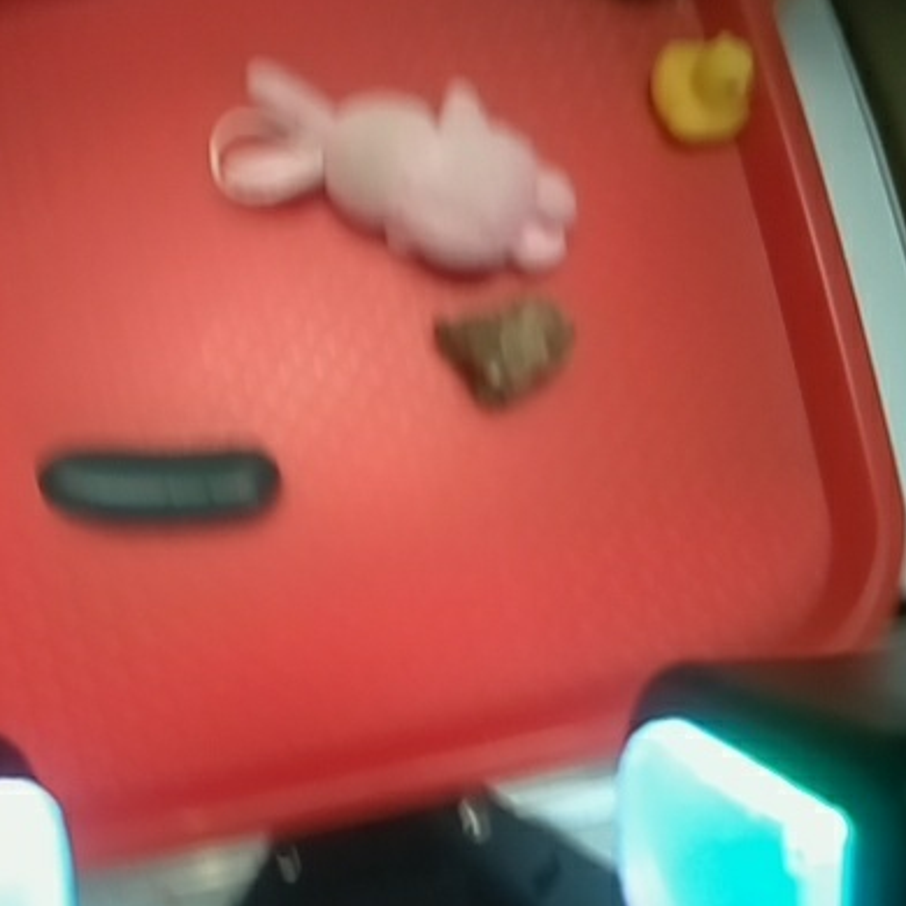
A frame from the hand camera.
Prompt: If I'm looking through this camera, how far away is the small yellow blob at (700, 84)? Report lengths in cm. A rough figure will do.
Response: 24

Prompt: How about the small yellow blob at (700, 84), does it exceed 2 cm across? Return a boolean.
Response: True

